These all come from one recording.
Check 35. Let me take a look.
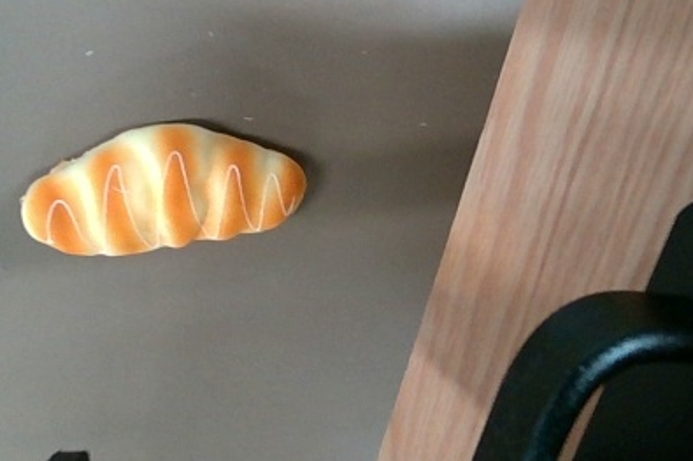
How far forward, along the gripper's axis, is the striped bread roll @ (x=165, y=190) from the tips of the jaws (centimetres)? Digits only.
15.9
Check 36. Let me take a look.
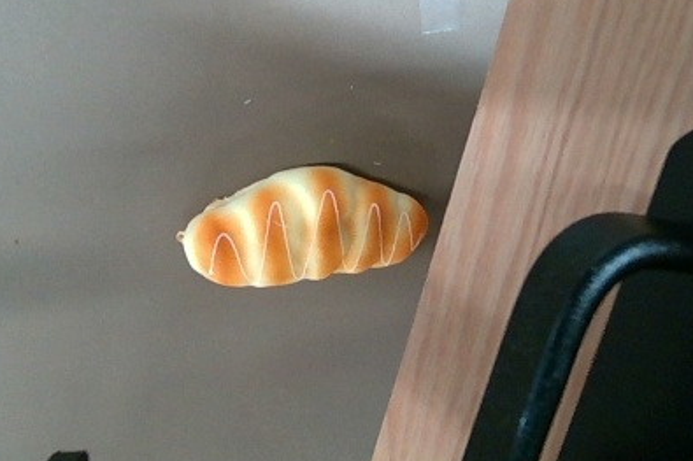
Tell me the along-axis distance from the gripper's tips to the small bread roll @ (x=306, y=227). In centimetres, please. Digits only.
18.7
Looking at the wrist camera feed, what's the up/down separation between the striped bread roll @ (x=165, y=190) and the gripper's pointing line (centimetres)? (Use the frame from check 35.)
3.6 up
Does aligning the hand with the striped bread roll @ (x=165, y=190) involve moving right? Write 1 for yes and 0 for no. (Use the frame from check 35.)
0
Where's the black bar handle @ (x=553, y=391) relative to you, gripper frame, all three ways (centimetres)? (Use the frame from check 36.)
5.0 to the right / 2.8 up / 4.2 back
